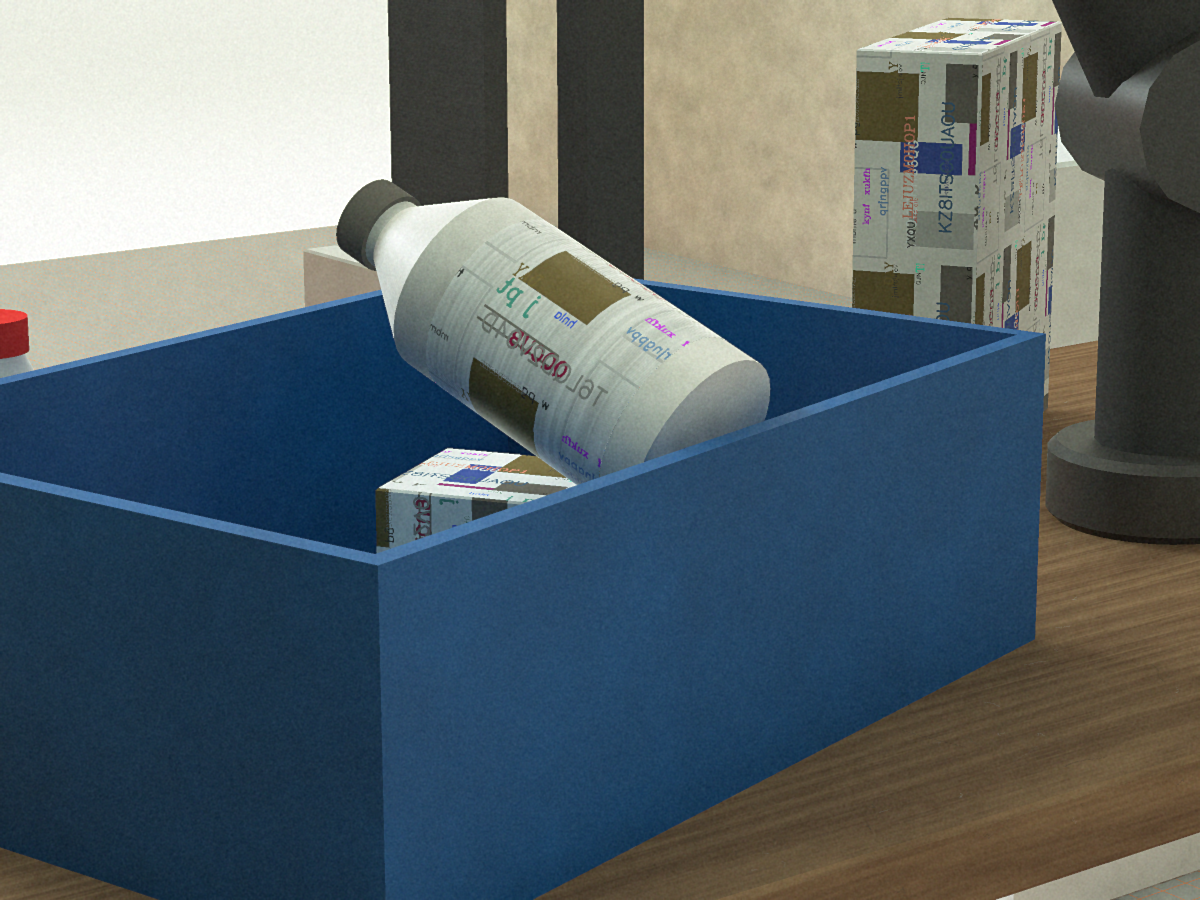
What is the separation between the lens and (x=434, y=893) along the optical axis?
2.666ft

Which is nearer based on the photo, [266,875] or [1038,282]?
[266,875]

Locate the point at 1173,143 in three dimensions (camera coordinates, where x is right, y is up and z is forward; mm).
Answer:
(238, 127, 1181)

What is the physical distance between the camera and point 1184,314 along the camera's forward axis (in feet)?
3.986

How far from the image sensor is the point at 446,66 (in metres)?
3.679

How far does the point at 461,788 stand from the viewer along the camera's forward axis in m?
0.816

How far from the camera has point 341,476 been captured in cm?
114.1

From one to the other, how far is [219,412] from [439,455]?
92mm

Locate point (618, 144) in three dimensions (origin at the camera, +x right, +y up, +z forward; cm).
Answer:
(2.0, 32.5, 302.5)

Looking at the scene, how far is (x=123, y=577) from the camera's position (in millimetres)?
834

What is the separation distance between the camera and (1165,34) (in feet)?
3.877

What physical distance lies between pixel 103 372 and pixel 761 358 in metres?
0.267

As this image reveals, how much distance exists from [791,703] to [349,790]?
0.210m

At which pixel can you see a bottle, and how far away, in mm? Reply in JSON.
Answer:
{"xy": [547, 333], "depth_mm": 936}

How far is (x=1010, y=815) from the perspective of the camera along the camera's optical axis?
0.921 meters

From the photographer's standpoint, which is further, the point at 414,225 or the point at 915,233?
the point at 915,233

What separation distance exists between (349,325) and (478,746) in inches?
13.62

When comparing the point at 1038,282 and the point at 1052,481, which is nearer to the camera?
the point at 1052,481
